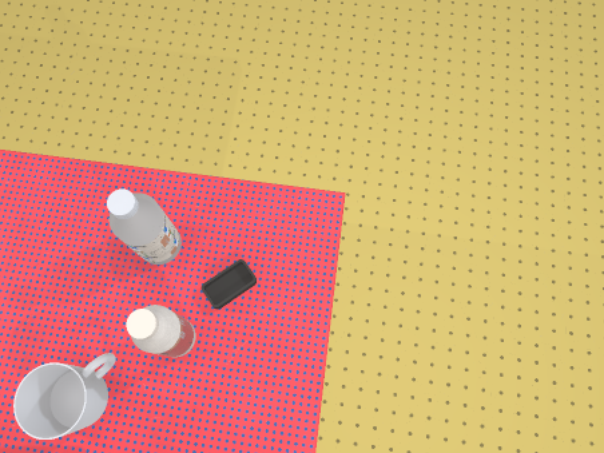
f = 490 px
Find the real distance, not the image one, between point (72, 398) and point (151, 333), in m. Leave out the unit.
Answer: 0.22
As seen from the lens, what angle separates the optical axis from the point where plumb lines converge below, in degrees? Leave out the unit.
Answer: 18
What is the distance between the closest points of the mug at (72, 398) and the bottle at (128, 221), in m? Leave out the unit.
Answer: 0.13
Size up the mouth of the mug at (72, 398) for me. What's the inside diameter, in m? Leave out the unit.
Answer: 0.08
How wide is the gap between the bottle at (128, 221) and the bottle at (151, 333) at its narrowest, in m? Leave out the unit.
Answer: 0.07
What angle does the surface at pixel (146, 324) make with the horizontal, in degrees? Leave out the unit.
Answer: 1
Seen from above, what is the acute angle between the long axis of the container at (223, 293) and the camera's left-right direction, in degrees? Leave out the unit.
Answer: 36
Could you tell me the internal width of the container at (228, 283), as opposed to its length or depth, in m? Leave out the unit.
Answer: 0.03
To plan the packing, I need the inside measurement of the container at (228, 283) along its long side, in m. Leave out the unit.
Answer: 0.06
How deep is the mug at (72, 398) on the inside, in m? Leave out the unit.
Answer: 0.07
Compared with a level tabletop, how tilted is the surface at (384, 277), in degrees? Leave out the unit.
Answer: 0
